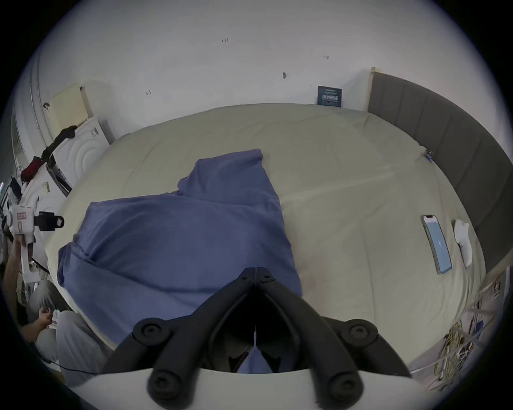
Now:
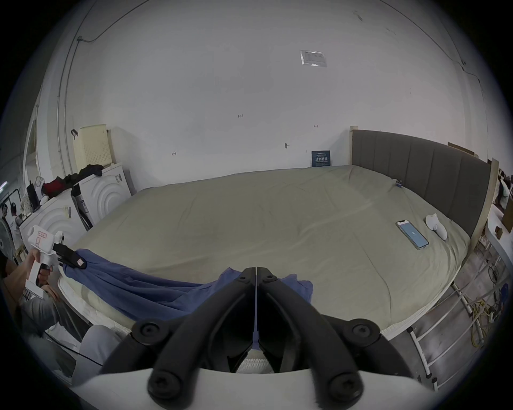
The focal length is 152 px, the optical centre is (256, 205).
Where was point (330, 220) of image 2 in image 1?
[326, 188]
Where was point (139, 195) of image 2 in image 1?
[113, 146]
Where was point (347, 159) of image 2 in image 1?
[362, 104]
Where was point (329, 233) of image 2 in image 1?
[320, 216]
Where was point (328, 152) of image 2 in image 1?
[339, 91]
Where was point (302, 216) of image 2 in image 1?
[282, 174]
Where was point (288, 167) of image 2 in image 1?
[287, 101]
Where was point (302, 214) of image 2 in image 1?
[283, 171]
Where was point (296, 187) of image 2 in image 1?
[287, 127]
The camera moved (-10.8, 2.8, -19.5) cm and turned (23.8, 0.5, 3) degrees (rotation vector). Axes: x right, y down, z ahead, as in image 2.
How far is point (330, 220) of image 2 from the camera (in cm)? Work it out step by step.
In image 1: (326, 188)
Lens distortion: too large to triangulate
Estimated depth ≈ 47.9 cm
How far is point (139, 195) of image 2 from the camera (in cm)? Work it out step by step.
In image 1: (113, 146)
Lens distortion: too large to triangulate
Estimated depth ≈ 104.7 cm
